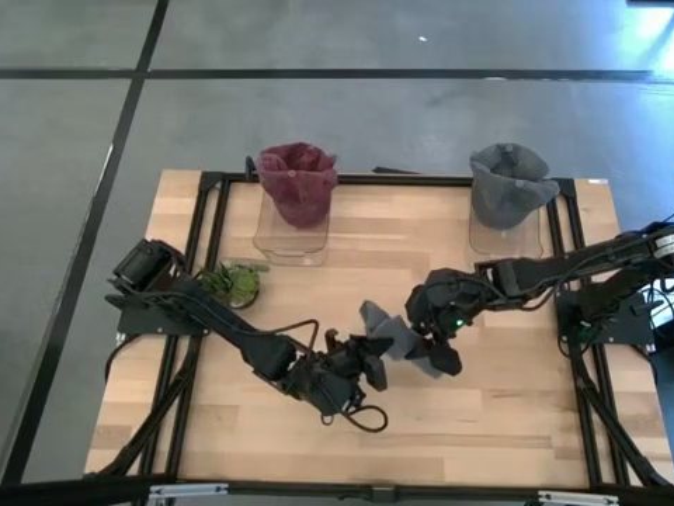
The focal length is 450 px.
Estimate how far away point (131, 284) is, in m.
0.672
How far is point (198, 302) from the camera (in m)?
0.668
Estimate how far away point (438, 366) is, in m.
0.751
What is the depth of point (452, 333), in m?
0.811
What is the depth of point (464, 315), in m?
0.777
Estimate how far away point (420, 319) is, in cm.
75.6
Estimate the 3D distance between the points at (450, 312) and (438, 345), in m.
0.059
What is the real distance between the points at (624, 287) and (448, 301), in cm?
35.4
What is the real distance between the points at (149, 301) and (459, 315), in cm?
49.9
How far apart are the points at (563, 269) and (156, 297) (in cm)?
61.9
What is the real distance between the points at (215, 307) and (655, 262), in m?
0.662
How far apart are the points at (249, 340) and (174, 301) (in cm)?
12.9
